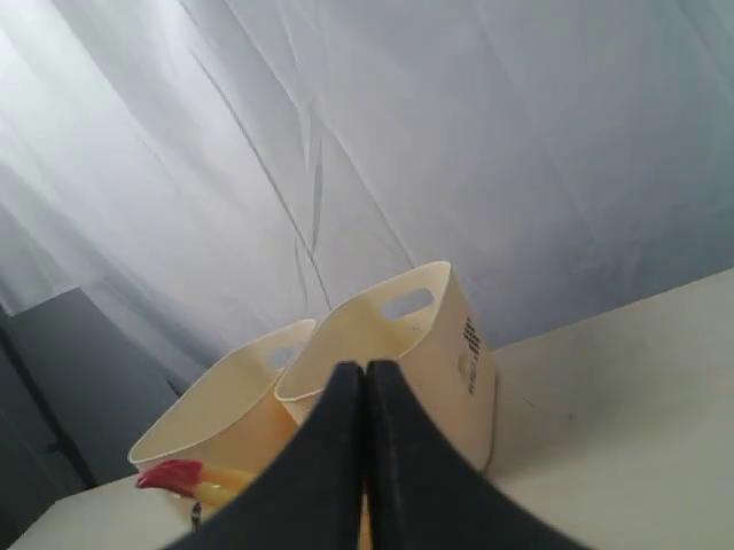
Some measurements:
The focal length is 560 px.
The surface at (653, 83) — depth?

roughly 67.2cm

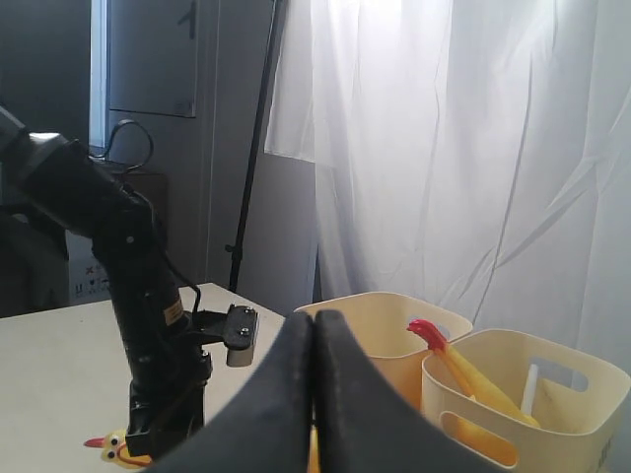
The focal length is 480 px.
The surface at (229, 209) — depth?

roughly 175.3cm

